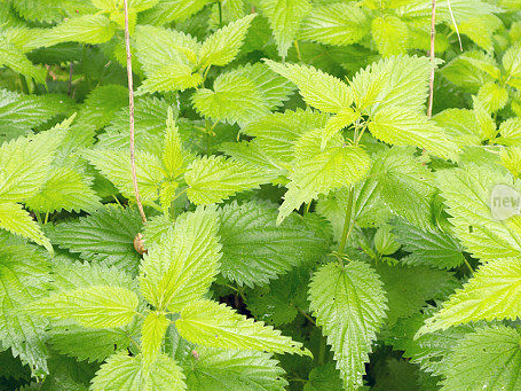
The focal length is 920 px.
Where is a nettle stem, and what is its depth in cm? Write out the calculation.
Location: (347, 220)
Edge pixels: (341, 255), (353, 188)
Apparent span = √((353 − 341)² + (255 − 188)²) = 68 px
Real span ≈ 4.2 cm
Depth = focal length × real span ÷ apparent span = 920 × 4.2 ÷ 68 = 56.8 cm
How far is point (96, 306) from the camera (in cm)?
49.2
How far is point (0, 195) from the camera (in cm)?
55.6
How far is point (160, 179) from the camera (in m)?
0.596
